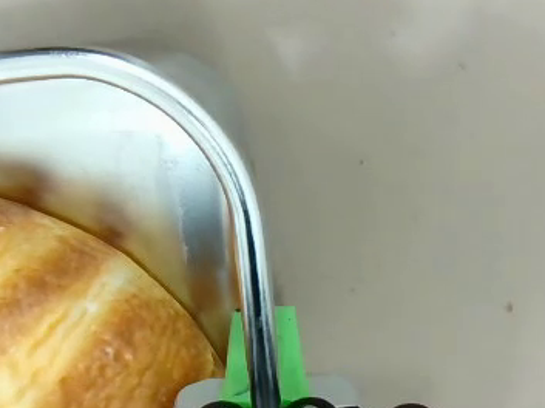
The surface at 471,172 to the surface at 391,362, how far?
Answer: ~6.4 cm
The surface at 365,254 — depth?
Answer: ~15.4 cm
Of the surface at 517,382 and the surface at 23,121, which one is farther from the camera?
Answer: the surface at 517,382
